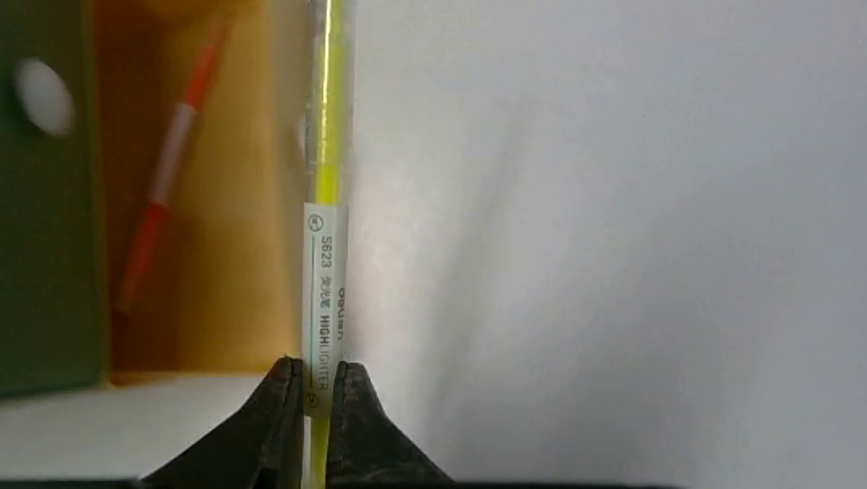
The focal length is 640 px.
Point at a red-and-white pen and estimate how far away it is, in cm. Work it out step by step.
Location: (190, 106)
Opposite edges: (121, 311), (218, 17)
Size in the image = √((218 - 121)² + (311 - 17)²) = 310 px
True size ≈ 15.0 cm
Depth = focal length × true size / size in the image = 640 × 15.0 / 310 = 31.0 cm
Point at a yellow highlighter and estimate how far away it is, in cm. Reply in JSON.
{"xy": [330, 106], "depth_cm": 13.5}
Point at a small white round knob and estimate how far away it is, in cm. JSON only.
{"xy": [46, 101], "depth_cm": 19.6}
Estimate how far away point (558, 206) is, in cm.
28.2
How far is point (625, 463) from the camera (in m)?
0.269
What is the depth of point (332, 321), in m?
0.138
